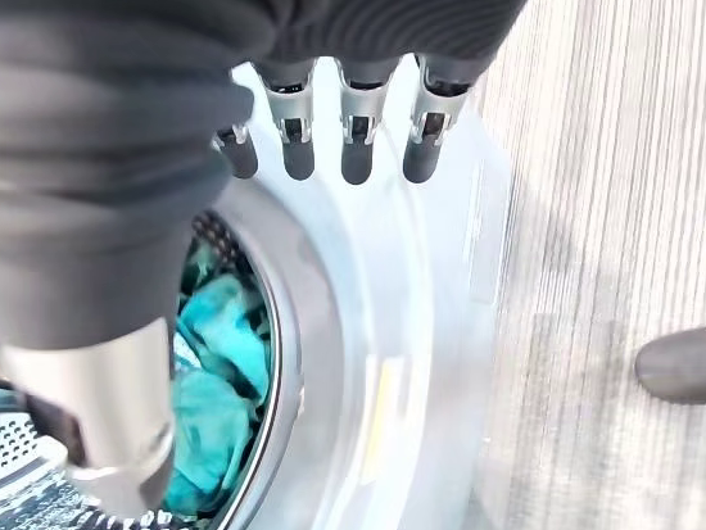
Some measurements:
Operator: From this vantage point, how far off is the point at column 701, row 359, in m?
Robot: ~0.389 m
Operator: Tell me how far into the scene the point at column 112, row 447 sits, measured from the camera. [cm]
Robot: ~6.9 cm
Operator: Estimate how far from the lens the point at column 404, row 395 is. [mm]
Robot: ~295 mm
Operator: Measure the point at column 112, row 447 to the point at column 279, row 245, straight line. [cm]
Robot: ~18.4 cm
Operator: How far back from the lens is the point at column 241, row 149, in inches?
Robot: ~6.1 in
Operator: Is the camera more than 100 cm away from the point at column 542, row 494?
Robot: No
